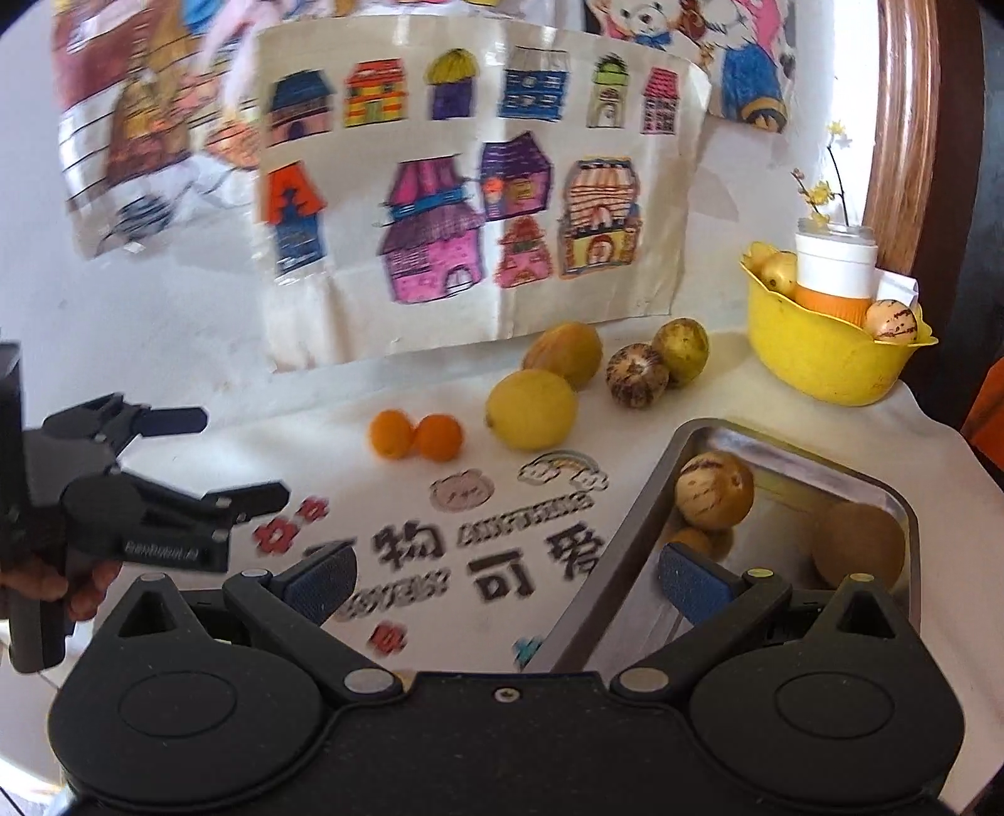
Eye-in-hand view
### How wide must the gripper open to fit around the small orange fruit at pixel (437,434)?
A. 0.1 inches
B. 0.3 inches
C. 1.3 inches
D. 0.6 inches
C

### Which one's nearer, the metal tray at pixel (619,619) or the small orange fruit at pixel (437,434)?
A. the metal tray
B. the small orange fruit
A

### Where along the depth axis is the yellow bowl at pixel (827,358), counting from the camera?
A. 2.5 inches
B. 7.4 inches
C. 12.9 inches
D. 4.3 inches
C

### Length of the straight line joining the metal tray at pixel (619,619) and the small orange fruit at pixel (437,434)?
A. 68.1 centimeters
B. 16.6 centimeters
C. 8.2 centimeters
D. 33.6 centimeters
B

